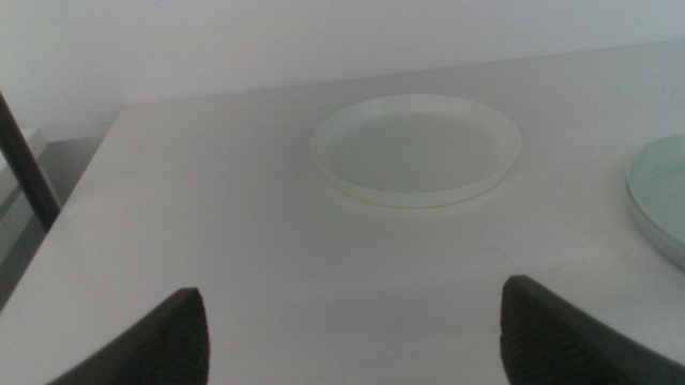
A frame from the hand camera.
L/R offset from the jaws to the dark thin pole - 26.6 centimeters left
the dark thin pole distance from viewpoint - 40.3 centimeters
approach-axis distance from fingertips to the green bowl at 661,203 - 22.4 centimeters
fingertips to the white bowl at 415,149 - 34.7 centimeters
